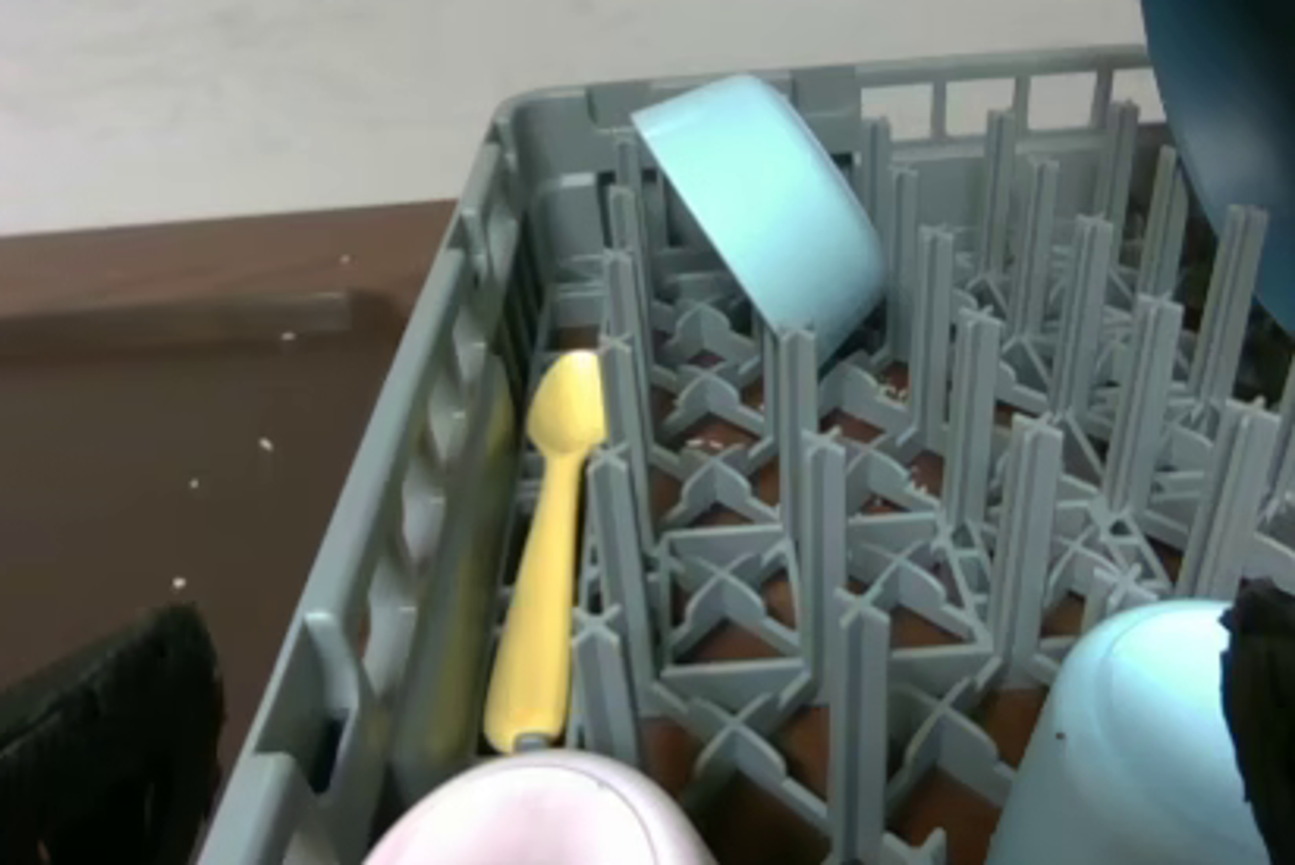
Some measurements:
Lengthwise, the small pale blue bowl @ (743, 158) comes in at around 0.104 m.
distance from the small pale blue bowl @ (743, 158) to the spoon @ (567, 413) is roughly 0.110 m
